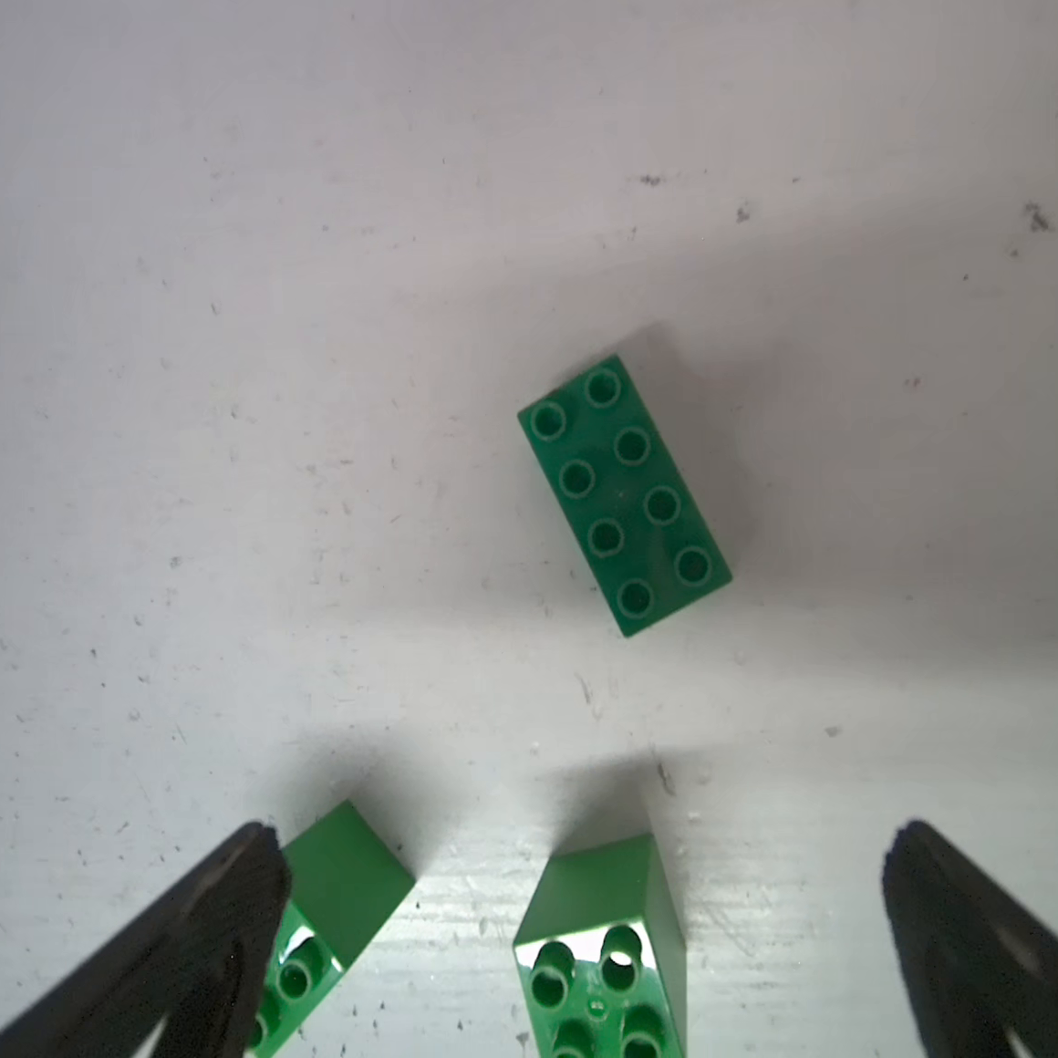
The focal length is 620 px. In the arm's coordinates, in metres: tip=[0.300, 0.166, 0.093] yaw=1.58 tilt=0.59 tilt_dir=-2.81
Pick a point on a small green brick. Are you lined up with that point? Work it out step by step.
Small green brick: pixel (597, 938)
Where the gripper would land: (646, 722)
Error right in the picture ≈ -0.007 m
Error up in the picture ≈ -0.036 m
Picture right, in the arm's axes = (cos(yaw), sin(yaw)) = (cos(1.58), sin(1.58)) = (-0.009, 1.000)
Picture up, in the arm's axes = (-sin(yaw), cos(yaw)) = (-1.000, -0.009)
Move = error right × picture right + error up × picture up = -0.007 × (-0.009, 1.000) + (-0.036) × (-1.000, -0.009) = (0.036, -0.007) m
Goal = tip + move = (0.300, 0.166) + (0.036, -0.007) = (0.336, 0.159) m
Distance to move = √(0.036² + (-0.007)²) = 0.037 m
Lined up (within 0.02 m)? 0.037 ≥ 0.02, so no
